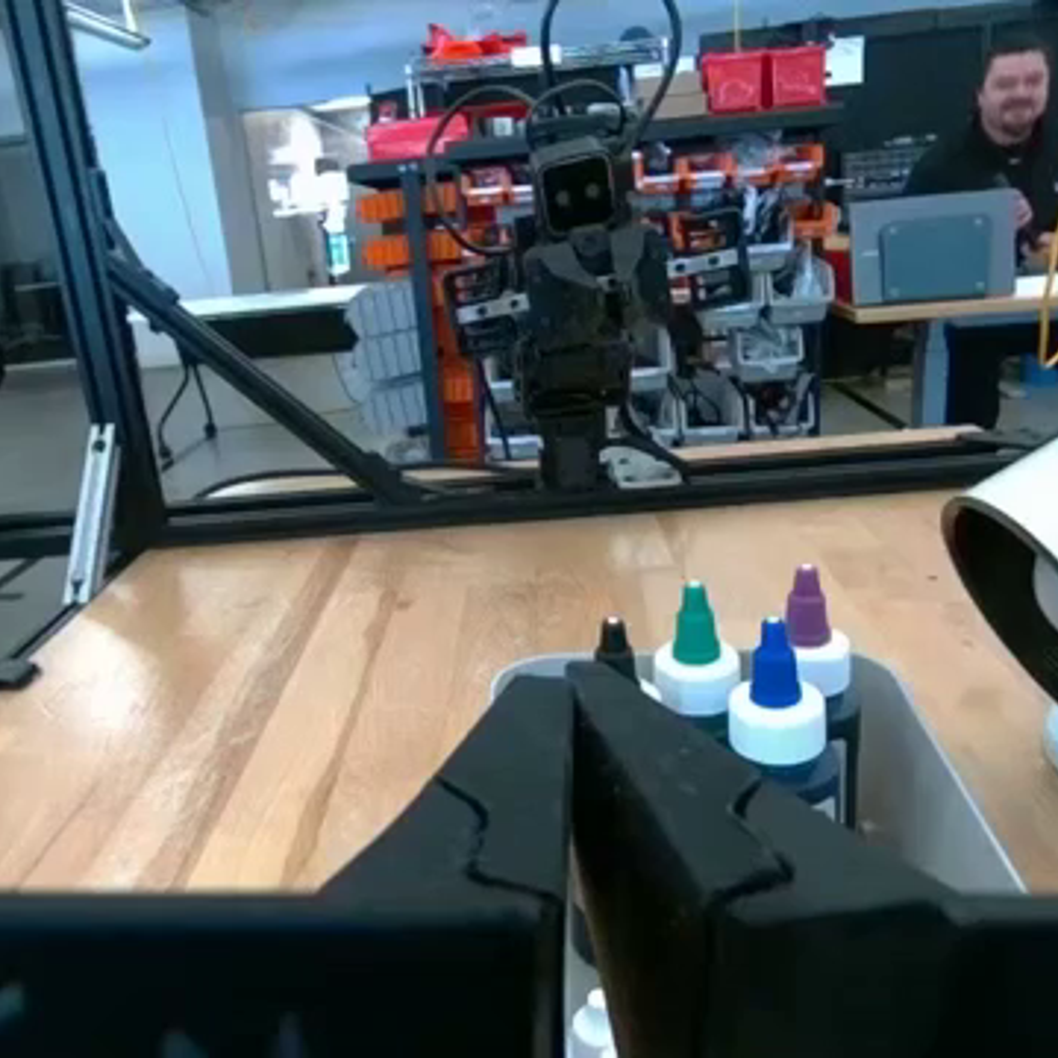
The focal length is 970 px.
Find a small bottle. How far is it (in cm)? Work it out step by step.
Position in the image: (777, 706)
Edge pixels: (731, 733), (823, 714)
Size in pixels = √((823 - 731)² + (733 - 714)²) = 94 px
Physical size ≈ 2.8 cm
Distance = focal length · physical size / size in pixels = 970 · 2.8 / 94 = 28.9 cm
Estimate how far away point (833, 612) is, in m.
0.548
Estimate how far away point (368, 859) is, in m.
0.064
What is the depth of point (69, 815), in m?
0.431
